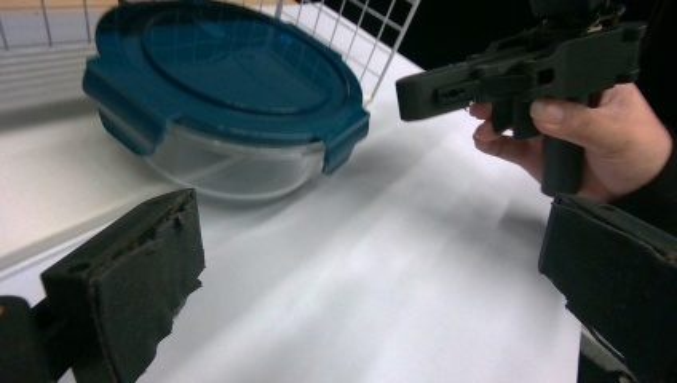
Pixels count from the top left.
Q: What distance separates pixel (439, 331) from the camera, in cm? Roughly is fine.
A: Looks like 22 centimeters.
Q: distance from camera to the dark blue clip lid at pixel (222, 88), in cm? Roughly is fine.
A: It's about 19 centimeters away.
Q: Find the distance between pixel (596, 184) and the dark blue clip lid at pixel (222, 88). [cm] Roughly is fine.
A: 26 centimeters or so.
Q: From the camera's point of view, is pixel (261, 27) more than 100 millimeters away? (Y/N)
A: Y
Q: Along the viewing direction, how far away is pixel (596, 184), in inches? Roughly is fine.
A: It's roughly 9 inches from the lens.
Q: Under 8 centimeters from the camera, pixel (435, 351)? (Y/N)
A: N
